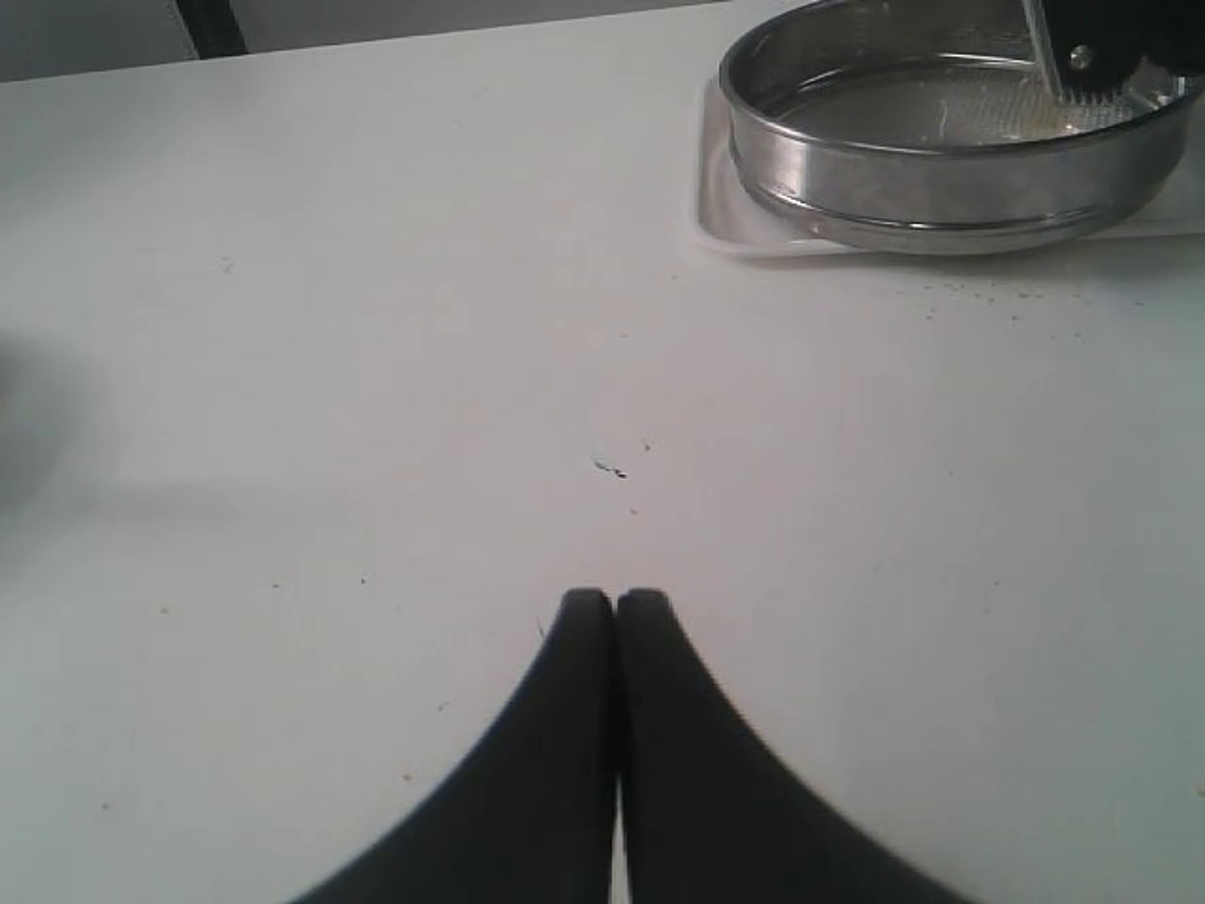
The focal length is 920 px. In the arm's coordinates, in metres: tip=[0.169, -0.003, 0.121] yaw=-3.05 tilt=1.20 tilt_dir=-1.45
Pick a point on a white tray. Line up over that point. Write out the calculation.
White tray: at (739, 226)
Spot straight below the gripper: below the picture
Gap right in the picture ≈ 0.055 m
Gap up in the picture ≈ 0.310 m
Picture right, in the arm's axes = (cos(yaw), sin(yaw)) = (cos(-3.05), sin(-3.05)) = (-0.996, -0.091)
Picture up, in the arm's axes = (-sin(yaw), cos(yaw)) = (0.091, -0.996)
Move = gap right · picture right + gap up · picture up = 0.055 · (-0.996, -0.091) + 0.310 · (0.091, -0.996) = (-0.027, -0.314) m
Goal = tip + move = (0.169, -0.003) + (-0.027, -0.314) = (0.142, -0.317) m
Length of the move = √((-0.027)² + (-0.314)²) = 0.315 m
Lined up already (within 0.02 m)? 0.315 ≥ 0.02, so no
